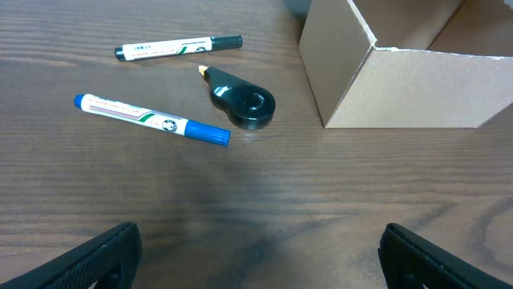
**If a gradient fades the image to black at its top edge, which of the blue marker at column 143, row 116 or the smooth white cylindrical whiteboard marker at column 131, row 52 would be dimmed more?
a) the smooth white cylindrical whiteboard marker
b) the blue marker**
a

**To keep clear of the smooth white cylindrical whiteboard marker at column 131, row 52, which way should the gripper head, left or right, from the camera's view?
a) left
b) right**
b

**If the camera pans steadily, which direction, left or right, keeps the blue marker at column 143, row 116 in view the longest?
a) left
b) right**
a

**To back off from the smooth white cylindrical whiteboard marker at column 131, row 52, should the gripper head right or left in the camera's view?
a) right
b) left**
a

